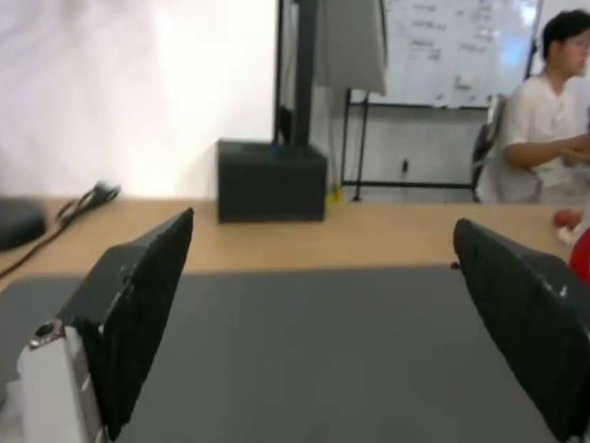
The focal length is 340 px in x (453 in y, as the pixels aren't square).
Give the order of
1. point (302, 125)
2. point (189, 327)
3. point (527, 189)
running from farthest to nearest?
point (527, 189) > point (302, 125) > point (189, 327)

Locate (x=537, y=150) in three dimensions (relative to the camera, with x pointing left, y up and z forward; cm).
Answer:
(-129.4, 28.2, 180.4)

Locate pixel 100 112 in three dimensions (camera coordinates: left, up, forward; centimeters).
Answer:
(37.8, 15.9, 66.2)

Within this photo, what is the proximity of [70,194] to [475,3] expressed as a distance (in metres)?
3.161

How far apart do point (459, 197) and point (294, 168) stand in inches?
121.39

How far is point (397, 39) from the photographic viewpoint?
108.66 inches

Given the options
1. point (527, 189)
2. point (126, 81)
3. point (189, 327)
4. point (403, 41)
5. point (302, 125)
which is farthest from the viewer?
point (403, 41)

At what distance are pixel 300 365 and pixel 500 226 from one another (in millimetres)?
586

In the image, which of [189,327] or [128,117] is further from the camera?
[128,117]

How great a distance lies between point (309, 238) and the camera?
1.931ft

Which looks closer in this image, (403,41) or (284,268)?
(284,268)

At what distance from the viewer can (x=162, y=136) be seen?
69.3 cm

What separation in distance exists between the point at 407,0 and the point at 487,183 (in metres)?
1.295

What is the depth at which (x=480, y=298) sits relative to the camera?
0.374 ft

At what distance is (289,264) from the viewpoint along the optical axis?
50.6 centimetres

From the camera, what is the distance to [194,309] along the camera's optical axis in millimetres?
395

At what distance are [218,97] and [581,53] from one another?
217.7 cm

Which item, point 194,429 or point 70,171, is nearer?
point 194,429

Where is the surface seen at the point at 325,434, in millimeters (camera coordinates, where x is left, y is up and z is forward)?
(-25, -130, 274)

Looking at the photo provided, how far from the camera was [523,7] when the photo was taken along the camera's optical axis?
9.496 feet

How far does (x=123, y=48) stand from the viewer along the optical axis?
642 mm

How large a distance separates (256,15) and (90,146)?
1.241 ft

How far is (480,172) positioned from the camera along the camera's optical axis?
7.352 ft
